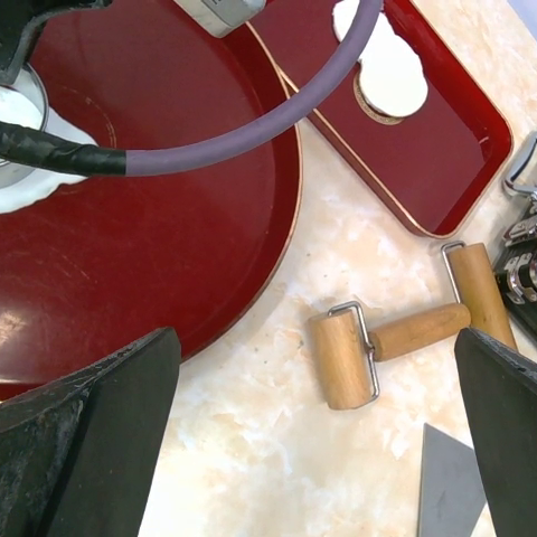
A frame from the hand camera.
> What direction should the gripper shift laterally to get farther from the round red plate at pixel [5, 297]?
right
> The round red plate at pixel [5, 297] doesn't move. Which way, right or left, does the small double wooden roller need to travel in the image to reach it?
left
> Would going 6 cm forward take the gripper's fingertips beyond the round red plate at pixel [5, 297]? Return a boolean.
false
